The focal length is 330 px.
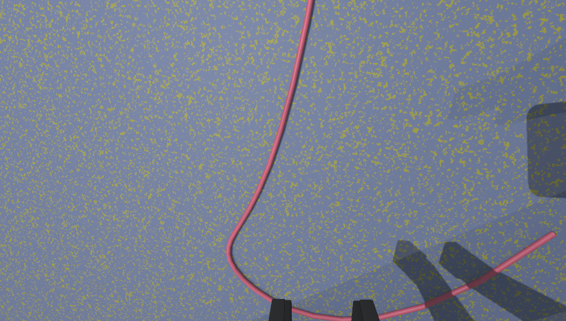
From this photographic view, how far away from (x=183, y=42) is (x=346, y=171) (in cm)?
14.2

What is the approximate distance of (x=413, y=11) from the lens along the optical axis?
0.192m

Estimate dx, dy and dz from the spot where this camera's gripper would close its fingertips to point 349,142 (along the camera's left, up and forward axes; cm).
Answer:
(-3.0, 6.5, 10.4)

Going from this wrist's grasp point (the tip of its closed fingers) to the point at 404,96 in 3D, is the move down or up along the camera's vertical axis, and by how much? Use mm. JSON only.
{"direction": "up", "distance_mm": 92}

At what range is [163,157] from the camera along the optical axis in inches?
9.96

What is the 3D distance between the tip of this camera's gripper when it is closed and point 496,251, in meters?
0.159

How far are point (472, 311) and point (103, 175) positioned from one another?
11.56 inches

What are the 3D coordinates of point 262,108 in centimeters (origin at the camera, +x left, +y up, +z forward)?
(1.4, 3.5, 22.6)

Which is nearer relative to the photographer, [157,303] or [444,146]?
[444,146]

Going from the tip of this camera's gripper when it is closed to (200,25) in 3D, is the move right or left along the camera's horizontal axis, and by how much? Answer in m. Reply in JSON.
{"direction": "left", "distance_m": 0.069}

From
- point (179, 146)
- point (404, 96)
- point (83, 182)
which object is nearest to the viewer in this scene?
point (404, 96)

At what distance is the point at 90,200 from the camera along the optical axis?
0.915 feet

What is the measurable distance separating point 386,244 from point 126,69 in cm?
22.4

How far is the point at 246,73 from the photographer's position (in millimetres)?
223

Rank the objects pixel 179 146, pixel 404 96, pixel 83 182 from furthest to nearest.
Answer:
pixel 83 182 > pixel 179 146 > pixel 404 96

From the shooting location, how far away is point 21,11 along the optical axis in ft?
0.823

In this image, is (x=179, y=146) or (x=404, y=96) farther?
(x=179, y=146)

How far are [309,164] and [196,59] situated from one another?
0.106 m

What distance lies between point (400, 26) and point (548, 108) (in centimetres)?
9.6

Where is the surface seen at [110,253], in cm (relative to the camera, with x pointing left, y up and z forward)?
(14.9, -8.0, 28.8)

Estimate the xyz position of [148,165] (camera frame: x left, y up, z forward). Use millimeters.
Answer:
(104, -4, 258)

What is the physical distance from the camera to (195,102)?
0.776ft

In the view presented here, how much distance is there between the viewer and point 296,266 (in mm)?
250

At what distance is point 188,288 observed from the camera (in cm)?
27.8

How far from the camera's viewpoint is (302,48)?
208 millimetres

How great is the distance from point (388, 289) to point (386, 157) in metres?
0.097
